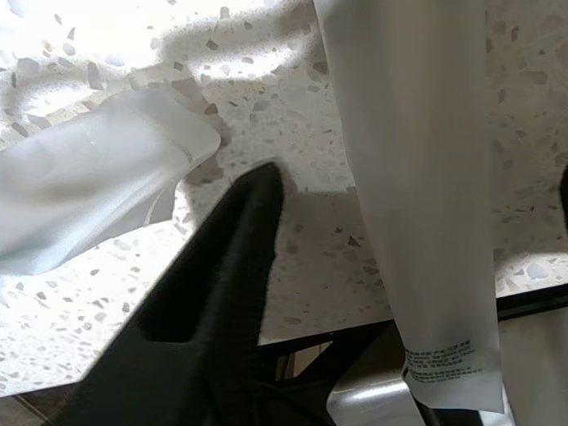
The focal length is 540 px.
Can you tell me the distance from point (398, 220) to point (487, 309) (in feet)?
0.128

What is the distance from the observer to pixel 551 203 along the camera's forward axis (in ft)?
0.420

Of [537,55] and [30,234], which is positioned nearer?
[537,55]

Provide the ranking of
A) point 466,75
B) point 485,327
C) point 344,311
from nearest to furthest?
point 466,75 → point 485,327 → point 344,311

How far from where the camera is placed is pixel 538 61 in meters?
0.106

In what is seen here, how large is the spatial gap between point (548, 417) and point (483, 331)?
0.142 m

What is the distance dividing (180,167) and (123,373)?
0.062m

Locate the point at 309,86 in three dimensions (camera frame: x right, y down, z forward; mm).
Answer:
(6, -28, 119)

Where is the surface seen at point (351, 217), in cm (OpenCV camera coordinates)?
(1.8, 0.1, 14.0)

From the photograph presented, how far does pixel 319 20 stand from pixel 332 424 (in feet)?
0.918

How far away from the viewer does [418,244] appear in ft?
0.411

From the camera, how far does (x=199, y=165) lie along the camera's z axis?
0.440 feet

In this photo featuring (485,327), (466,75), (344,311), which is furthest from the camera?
(344,311)

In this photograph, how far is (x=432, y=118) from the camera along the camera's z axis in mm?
106

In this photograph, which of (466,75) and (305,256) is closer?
(466,75)

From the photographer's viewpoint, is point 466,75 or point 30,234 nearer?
point 466,75

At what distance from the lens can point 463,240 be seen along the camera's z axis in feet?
0.407

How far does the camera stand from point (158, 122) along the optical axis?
12.1 centimetres

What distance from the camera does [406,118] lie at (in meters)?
0.108

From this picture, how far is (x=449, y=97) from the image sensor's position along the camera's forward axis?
0.103 meters

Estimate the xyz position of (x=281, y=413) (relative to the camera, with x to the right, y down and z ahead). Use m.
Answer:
(0.000, 0.122, 0.329)

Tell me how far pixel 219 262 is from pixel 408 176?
0.044 metres

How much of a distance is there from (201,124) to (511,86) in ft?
0.225
